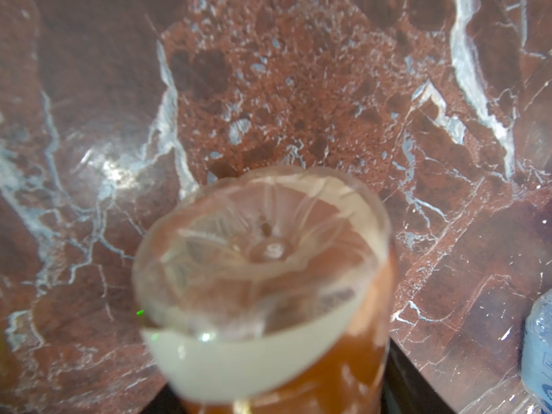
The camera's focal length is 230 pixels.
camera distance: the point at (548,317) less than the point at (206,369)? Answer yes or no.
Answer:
no
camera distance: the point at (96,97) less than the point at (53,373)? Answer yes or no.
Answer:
yes
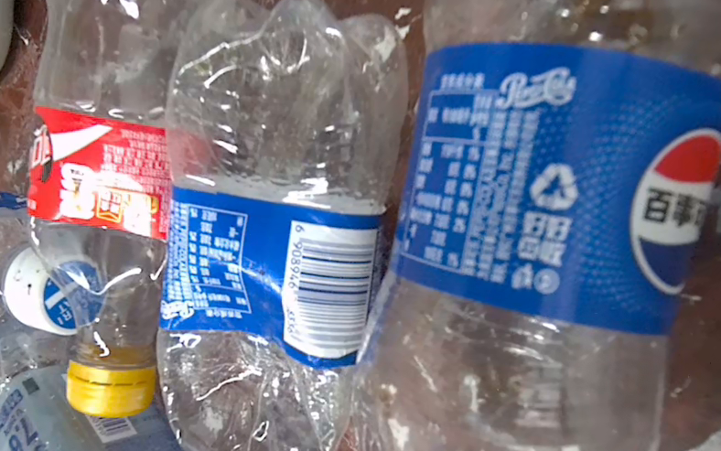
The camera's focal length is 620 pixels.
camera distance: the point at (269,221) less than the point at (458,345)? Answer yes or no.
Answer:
no
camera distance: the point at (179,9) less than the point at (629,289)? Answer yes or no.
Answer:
no
